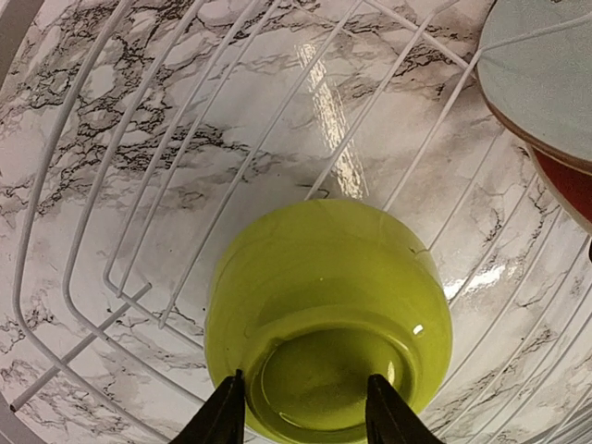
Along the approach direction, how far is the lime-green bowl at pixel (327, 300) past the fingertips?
0.008 metres.
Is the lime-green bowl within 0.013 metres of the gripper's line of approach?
no
